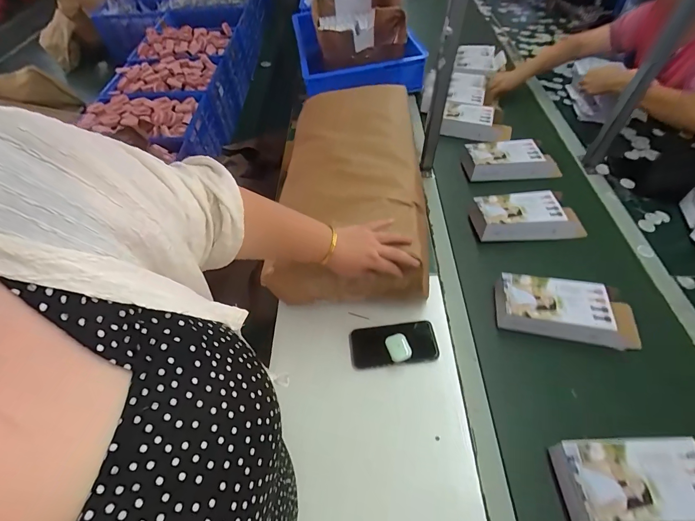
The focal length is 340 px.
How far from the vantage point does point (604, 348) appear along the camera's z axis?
62.0 centimetres

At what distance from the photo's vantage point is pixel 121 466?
195 millimetres

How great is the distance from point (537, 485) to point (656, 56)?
88.2 cm

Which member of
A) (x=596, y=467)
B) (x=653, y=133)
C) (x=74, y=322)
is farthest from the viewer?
(x=653, y=133)

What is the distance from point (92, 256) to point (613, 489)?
2.116 feet

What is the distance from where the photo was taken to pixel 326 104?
86.5 centimetres

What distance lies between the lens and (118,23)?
2.004 meters

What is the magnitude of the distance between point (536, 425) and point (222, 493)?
0.689m

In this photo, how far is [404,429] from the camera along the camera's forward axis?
0.566 m

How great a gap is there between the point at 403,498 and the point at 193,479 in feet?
1.371

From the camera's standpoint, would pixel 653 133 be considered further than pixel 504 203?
Yes

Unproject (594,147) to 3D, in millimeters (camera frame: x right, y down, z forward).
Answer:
(621, -285, 857)

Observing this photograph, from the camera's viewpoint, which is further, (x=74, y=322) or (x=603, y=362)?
(x=603, y=362)

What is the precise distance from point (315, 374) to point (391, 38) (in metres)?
0.975

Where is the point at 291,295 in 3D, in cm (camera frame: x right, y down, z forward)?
(-10.6, 6.7, 64.5)

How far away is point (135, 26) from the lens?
2.000 m

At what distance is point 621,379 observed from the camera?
24.34 inches

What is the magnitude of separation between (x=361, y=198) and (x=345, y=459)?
448 mm

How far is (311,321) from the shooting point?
0.679 metres

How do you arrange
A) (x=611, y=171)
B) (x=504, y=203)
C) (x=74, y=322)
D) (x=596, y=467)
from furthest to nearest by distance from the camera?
(x=611, y=171) > (x=504, y=203) > (x=596, y=467) > (x=74, y=322)

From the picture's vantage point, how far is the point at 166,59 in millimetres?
1707

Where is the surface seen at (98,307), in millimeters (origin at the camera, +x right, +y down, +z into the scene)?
(-151, 29, 207)
